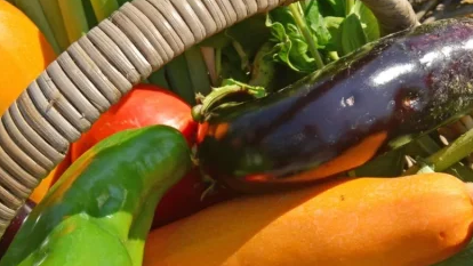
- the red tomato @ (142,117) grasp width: 8.3 centimetres.
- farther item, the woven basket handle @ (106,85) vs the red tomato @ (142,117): The red tomato.
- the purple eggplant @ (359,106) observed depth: 78.3 centimetres.
